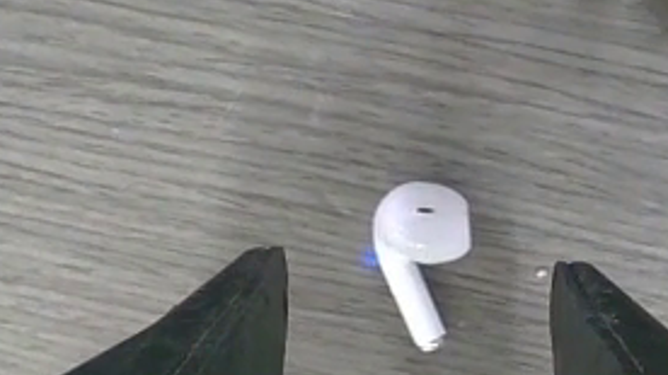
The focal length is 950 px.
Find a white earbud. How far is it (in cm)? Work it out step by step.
Position in the image: (424, 216)
Edge pixels: (422, 182), (422, 349)
Apparent size = 349 - 182 = 167 px
Physical size ~ 3.2 cm
Depth = focal length * physical size / apparent size = 950 * 3.2 / 167 = 18.2 cm
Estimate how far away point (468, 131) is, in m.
0.18
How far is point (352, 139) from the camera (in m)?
0.18
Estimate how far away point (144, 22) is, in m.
0.18
